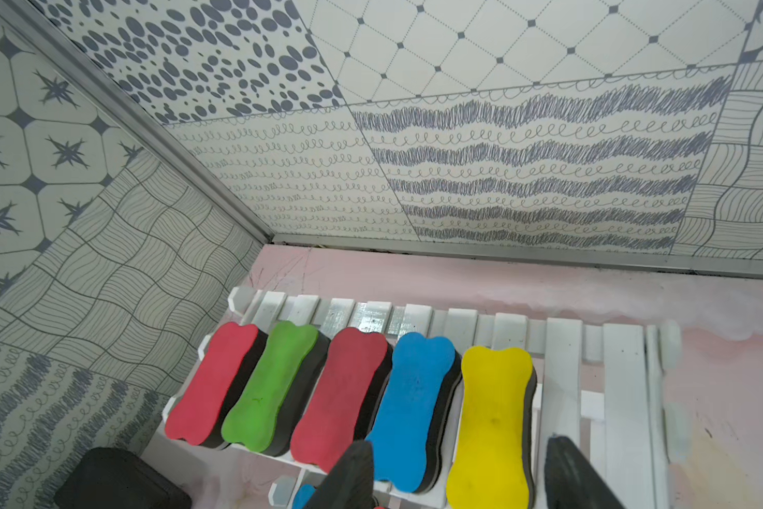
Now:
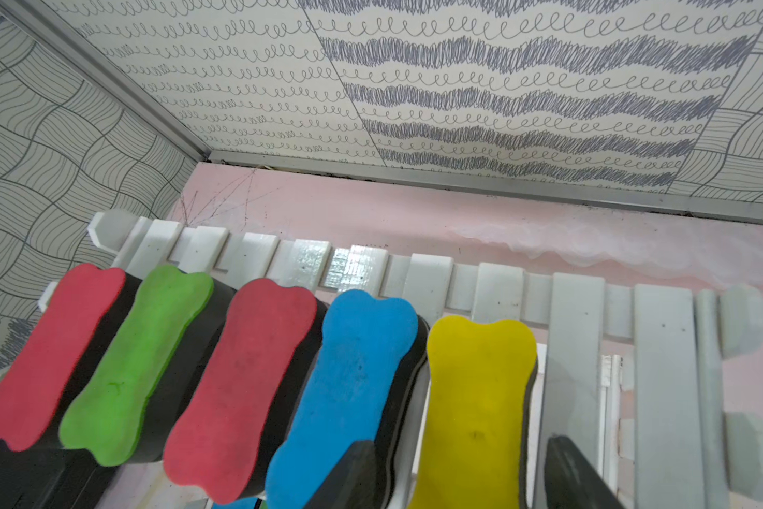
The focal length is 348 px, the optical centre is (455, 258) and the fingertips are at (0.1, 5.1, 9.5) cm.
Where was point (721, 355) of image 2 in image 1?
[661, 369]
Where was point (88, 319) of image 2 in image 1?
[235, 358]
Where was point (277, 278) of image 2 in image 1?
[358, 327]
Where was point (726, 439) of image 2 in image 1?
[664, 425]
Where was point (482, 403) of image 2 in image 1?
[498, 400]
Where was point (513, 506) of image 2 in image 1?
[519, 463]
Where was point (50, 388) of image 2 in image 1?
[214, 404]
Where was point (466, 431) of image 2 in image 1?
[487, 418]
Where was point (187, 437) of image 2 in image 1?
[306, 431]
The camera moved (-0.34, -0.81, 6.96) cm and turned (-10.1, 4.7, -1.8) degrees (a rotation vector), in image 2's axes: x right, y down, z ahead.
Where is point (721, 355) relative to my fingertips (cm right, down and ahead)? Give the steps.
In image 1: (661, 369)
Lens distortion: small
With the camera's turn undone = (661, 369) rotated by (10.1, -4.7, 1.8) degrees = (615, 307)
Shift in x = 615 - 721 = -106 px
Pixels from centre = 615 - 455 = 160 px
Depth = (focal length * move right - pixels from centre * move ahead) / shift = (348 * (-0.34) - 160 * 6.96) / (-106) = (-118.32 - 1113.6) / (-106) = -1231.92 / (-106) = 11.6 cm
Right of the camera ~ 8.9 cm
Down from the camera ~ 3.0 cm
Offset = (right, down, depth) - fingertips = (8.9, 3.0, 11.6) - (0.1, 5.1, 9.5) = (8.8, -2.1, 2.1) cm
Between the fingers? no
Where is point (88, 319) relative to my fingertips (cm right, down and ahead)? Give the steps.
In image 1: (235, 358)
Lens distortion: small
With the camera's turn undone = (235, 358) rotated by (10.1, -4.7, 1.8) degrees = (199, 290)
Shift in x = 199 - 88 = 111 px
Pixels from centre = 199 - 455 = -256 px
Depth = (focal length * move right - pixels from centre * move ahead) / shift = (348 * (-0.34) - (-256) * 6.96) / 111 = (-118.32 - (-1781.76)) / 111 = 1663.44 / 111 = 15.0 cm
Right of the camera ~ -15.9 cm
Down from the camera ~ 2.5 cm
Offset = (right, down, depth) - fingertips = (-15.9, 2.5, 15.0) - (0.1, 5.1, 9.5) = (-16.0, -2.6, 5.5) cm
Between the fingers? no
